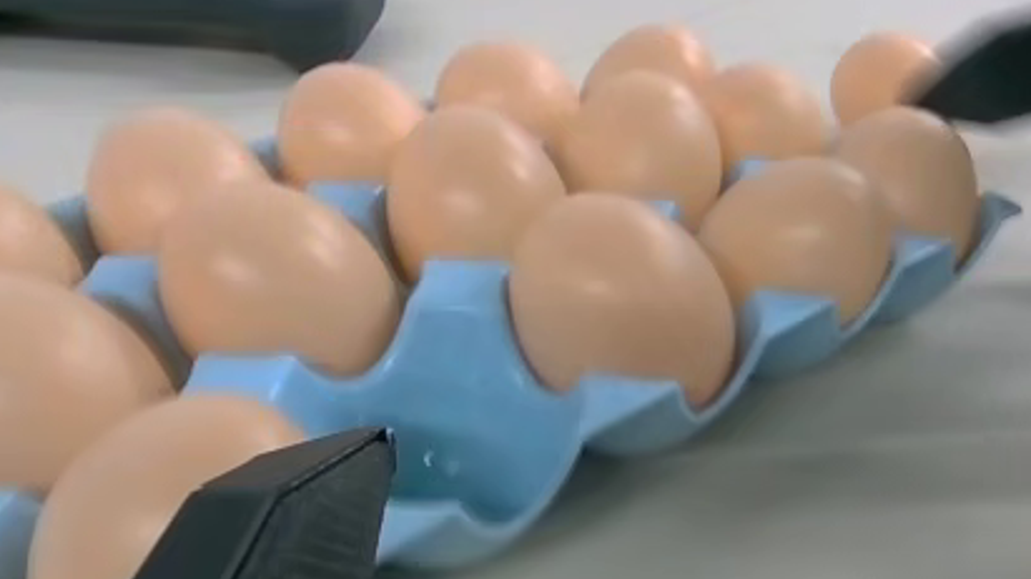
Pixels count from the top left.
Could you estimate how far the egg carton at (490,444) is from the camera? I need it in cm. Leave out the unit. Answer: 19.1
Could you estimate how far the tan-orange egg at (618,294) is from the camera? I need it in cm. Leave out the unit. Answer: 18.1
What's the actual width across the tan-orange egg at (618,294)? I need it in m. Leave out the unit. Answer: 0.043
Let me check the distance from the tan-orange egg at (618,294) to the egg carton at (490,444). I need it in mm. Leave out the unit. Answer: 39
